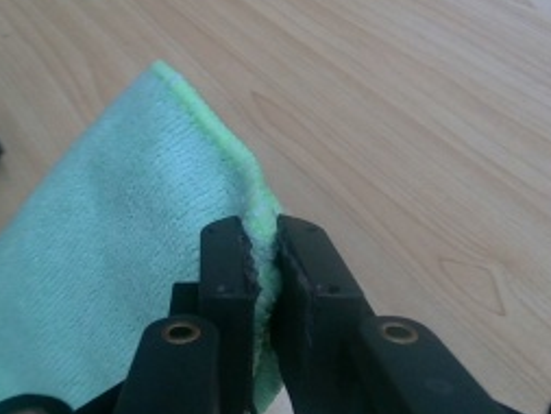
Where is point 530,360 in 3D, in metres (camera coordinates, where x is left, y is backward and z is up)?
(-0.093, -0.185, -0.057)

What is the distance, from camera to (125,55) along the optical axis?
0.269 meters

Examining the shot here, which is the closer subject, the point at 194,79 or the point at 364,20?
the point at 194,79

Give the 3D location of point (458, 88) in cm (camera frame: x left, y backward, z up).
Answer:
(-9.3, -26.0, 6.1)

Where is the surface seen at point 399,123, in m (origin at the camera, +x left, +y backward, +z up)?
(-0.060, -0.246, 0.041)

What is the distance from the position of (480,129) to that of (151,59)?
17.7cm

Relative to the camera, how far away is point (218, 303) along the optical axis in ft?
0.233

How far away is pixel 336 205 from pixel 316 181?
0.015m

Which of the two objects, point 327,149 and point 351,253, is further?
point 327,149

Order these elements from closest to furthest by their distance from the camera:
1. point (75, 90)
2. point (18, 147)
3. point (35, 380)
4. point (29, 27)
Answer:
point (35, 380)
point (18, 147)
point (75, 90)
point (29, 27)

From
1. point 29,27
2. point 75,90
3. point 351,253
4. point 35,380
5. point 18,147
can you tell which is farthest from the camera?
point 29,27

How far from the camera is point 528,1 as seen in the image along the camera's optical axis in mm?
300

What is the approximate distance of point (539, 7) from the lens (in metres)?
0.297

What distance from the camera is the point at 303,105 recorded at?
0.251 m

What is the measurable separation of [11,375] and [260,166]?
0.139m

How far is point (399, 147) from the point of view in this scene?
0.781 ft

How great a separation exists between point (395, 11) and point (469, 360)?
0.670ft

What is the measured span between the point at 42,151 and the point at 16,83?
56 mm

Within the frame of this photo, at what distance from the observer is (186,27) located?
0.929 feet

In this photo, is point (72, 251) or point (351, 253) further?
point (351, 253)

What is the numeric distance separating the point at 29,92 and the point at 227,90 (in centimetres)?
11.1

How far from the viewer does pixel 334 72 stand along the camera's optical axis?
0.264 m

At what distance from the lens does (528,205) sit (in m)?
0.222
